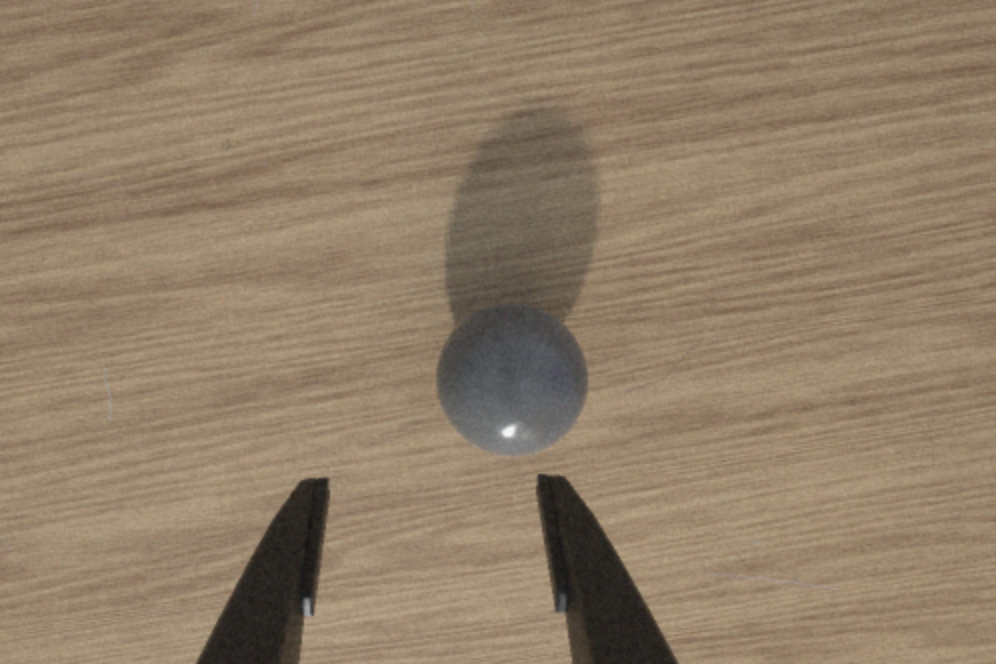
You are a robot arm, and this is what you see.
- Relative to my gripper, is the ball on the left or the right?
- Right.
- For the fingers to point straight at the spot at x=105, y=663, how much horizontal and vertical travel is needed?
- 11 cm left, then 16 cm down.
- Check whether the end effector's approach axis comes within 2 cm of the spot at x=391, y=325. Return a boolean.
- False
